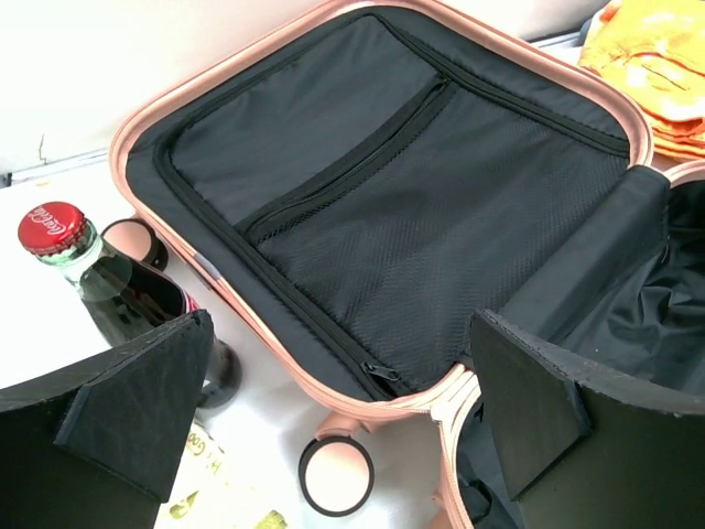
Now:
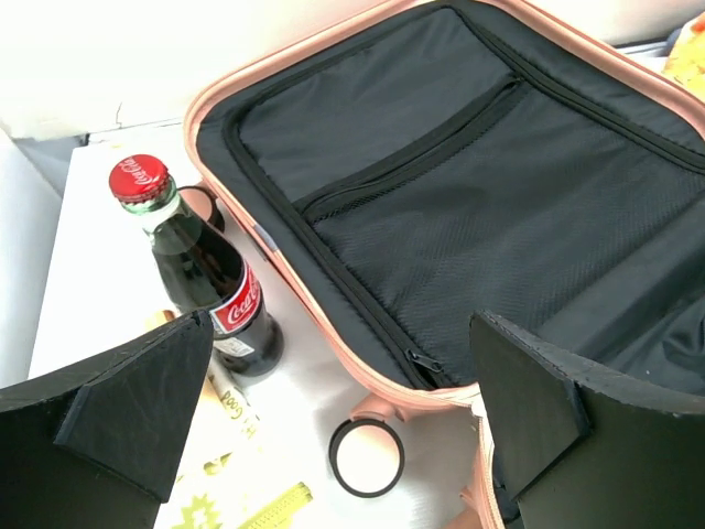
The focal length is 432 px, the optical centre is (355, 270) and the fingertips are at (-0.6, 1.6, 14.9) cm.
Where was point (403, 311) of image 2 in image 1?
[356, 323]
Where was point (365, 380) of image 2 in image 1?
[322, 399]
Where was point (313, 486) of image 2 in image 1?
[285, 513]
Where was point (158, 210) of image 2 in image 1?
[79, 257]
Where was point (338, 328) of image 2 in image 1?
[291, 350]
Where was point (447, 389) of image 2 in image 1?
[406, 397]
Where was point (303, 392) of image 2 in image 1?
[266, 417]
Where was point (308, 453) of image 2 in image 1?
[278, 478]
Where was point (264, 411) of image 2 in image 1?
[228, 443]
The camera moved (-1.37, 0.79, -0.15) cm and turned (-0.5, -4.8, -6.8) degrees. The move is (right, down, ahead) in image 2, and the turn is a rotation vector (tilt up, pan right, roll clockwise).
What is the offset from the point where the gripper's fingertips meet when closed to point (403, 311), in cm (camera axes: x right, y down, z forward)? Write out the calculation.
In image 1: (356, 323)
Lens distortion: small
Corrected for the turn = (356, 323) rotated by (0.5, 4.8, 6.8) degrees = (386, 321)
Parallax in x = 386 - 403 = -17 px
Pixels from centre = 386 - 355 = 31 px
Depth = (focal length * move right - pixels from centre * move ahead) / parallax = (432 * (-1.37) - 31 * (-0.15)) / (-17) = (-591.84 - (-4.65)) / (-17) = -587.19 / (-17) = 34.5 cm
Right of the camera = (x - centre x) * depth / focal length = (403 - 355) * 34.5 / 432 = 3.8 cm
Down from the camera = (y - centre y) * depth / focal length = (311 - 270) * 34.5 / 432 = 3.3 cm
From the fingertips = (right, down, depth) - fingertips = (3.8, 3.3, 34.5) - (-0.6, 1.6, 14.9) = (4.4, 1.7, 19.6) cm
Between the fingers? no
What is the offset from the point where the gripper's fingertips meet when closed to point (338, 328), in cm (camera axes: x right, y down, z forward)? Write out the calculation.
In image 1: (291, 350)
Lens distortion: small
Corrected for the turn = (291, 350) rotated by (0.5, 4.8, 6.8) degrees = (319, 339)
Parallax in x = 319 - 338 = -19 px
Pixels from centre = 319 - 355 = -36 px
Depth = (focal length * move right - pixels from centre * move ahead) / parallax = (432 * (-1.37) - (-36) * (-0.15)) / (-19) = (-591.84 - 5.4) / (-19) = -597.24 / (-19) = 31.4 cm
Right of the camera = (x - centre x) * depth / focal length = (338 - 355) * 31.4 / 432 = -1.2 cm
Down from the camera = (y - centre y) * depth / focal length = (328 - 270) * 31.4 / 432 = 4.2 cm
From the fingertips = (right, down, depth) - fingertips = (-1.2, 4.2, 31.4) - (-0.6, 1.6, 14.9) = (-0.6, 2.6, 16.5) cm
Between the fingers? no
